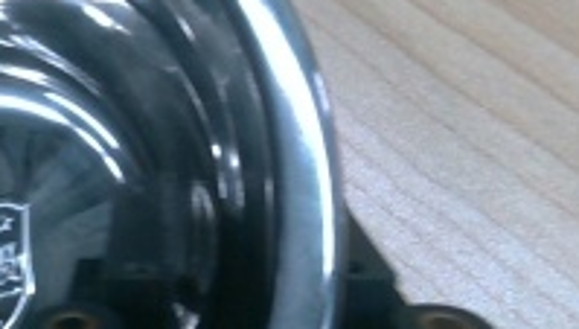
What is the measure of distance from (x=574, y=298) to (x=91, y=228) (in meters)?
0.079

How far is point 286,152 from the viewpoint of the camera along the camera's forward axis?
7.5 centimetres

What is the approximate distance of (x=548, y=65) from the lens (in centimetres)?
12.6

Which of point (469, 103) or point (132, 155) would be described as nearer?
point (132, 155)

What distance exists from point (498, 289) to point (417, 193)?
21 millimetres

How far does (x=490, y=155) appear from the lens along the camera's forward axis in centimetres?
12.1

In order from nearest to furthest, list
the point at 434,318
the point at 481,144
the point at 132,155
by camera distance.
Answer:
the point at 434,318
the point at 132,155
the point at 481,144

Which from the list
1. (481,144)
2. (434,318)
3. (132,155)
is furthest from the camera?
(481,144)

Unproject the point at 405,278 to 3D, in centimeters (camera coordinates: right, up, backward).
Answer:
(1.9, -2.0, -11.4)

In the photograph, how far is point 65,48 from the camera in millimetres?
102

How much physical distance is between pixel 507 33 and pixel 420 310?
72 mm

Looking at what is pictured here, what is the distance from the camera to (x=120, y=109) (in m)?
0.099

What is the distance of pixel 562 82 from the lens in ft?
0.410

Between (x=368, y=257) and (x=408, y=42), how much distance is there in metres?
0.060

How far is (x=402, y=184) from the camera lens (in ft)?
0.391

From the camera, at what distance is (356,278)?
0.253 feet

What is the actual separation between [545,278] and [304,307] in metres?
0.059

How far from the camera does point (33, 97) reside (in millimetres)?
106

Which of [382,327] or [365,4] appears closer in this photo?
[382,327]

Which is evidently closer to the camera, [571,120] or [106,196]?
[106,196]

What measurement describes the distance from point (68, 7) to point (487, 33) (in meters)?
0.078

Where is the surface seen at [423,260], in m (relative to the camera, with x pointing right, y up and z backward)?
(0.022, -0.017, -0.115)

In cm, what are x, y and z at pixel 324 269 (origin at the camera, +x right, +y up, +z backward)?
(0.4, -1.2, -7.2)
